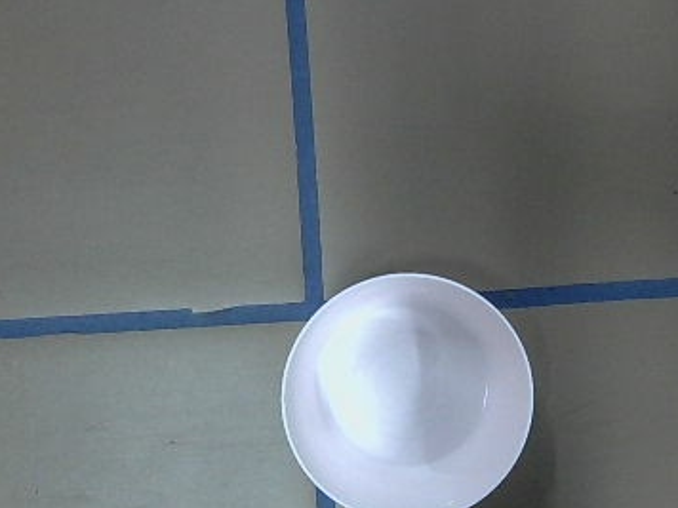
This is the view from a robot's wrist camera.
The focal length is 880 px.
**Does the gap between the lens and the spot at pixel x=280, y=151 exceed 0.2 metres?
Options: Yes | No**
Yes

**Find the depth of the spot at pixel x=14, y=318.
Options: 0.16 metres | 0.81 metres | 0.27 metres | 0.47 metres**
0.47 metres

**What depth does the camera see the spot at pixel x=259, y=392 at?
Options: 0.76 metres | 0.46 metres**
0.46 metres

**Checking: how far is the spot at pixel x=524, y=362 from my camera right now?
Options: 0.21 metres | 0.81 metres | 0.41 metres**
0.41 metres

**the depth at the spot at pixel x=633, y=88?
Options: 0.72 metres | 0.28 metres | 1.16 metres | 0.45 metres**
0.45 metres

**Depth to the spot at pixel x=650, y=455, please.
Options: 0.45 metres | 0.80 metres**
0.45 metres

